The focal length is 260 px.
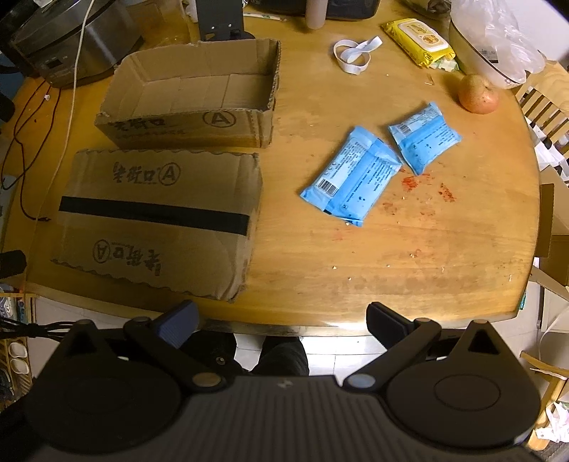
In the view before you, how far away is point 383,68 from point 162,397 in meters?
0.48

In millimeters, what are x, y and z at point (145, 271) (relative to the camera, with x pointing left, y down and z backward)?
(120, 28, -208)

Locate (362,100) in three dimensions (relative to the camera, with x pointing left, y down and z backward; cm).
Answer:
(-11.6, -20.1, -33.3)

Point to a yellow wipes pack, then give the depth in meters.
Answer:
[418,43], 0.320 meters

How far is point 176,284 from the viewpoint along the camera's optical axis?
0.681 feet

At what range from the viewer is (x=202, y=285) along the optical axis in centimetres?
20.8

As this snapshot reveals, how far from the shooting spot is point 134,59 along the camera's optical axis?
272mm

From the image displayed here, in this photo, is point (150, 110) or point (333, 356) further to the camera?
point (333, 356)

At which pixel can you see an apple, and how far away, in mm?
[478,94], 284 mm

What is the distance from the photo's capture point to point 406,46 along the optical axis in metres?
0.34

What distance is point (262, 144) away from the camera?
0.30 meters

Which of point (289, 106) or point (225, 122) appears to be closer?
point (225, 122)

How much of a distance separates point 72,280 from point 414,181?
49.5 cm

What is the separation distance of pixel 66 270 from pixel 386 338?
0.40 metres

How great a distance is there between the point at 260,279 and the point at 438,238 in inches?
9.24

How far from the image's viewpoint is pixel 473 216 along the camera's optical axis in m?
0.31

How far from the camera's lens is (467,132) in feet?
1.09

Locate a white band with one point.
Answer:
(356, 53)

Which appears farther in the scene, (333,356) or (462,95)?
(333,356)

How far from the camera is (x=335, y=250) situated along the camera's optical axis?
300 millimetres
